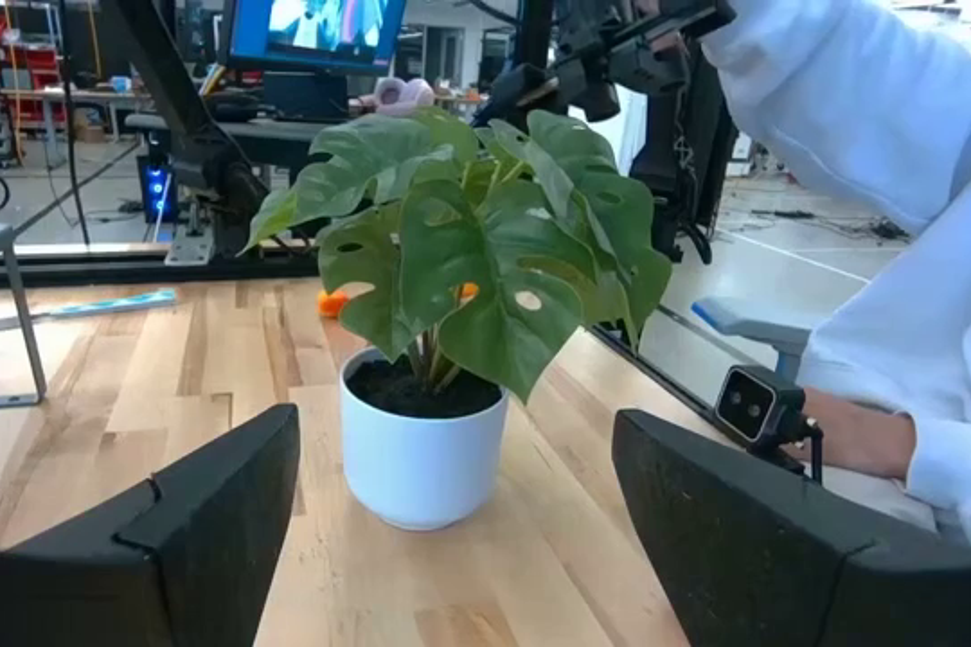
Give the along-axis distance from the fingertip plane to the white pot @ column 423, row 460. Round it.
0.17 m.

In this wrist-cam shot, should you move up or down to point straight at the white pot @ column 423, row 460?
Down.

